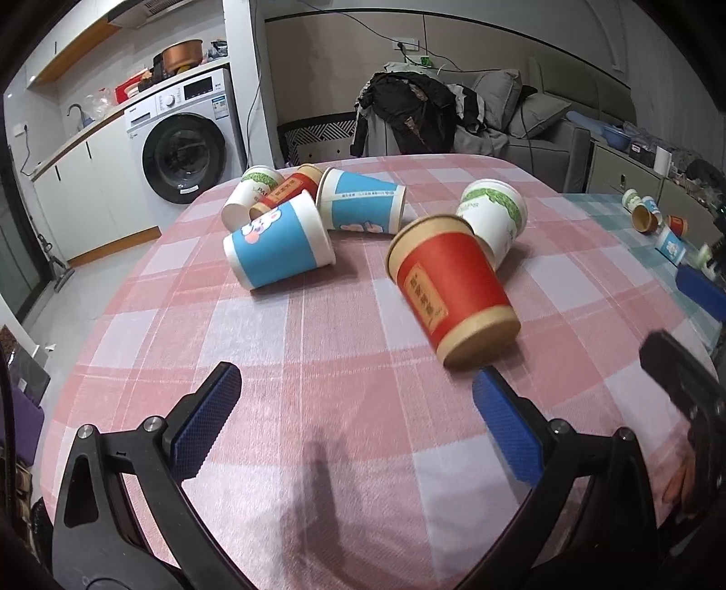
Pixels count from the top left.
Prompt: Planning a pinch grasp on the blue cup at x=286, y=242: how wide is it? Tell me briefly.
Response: I'd say 5.8 centimeters.

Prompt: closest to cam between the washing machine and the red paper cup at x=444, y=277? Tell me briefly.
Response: The red paper cup sits closer.

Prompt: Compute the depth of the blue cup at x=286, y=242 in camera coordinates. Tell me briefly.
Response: Depth: 21.7 centimeters.

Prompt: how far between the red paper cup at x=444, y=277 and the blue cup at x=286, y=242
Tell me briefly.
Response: Close to 12.7 centimeters.

